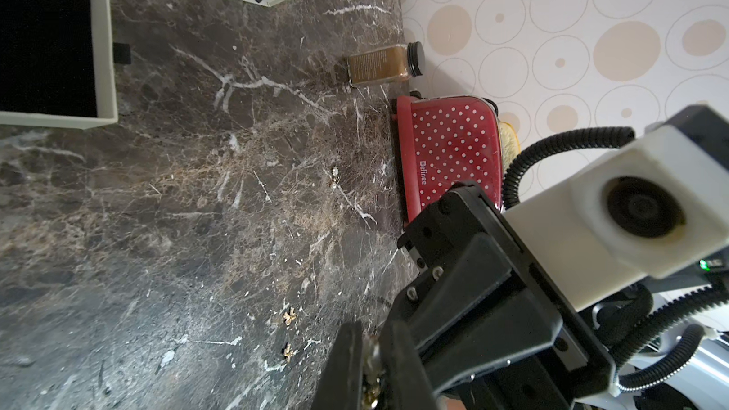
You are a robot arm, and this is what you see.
What is the length of the brown bottle at its widest or tallest, whichever is longer? [inches] A rough figure will do. Answer: 4
Compute the depth of the brown bottle in camera coordinates. [inches] A rough figure will do. Answer: 16
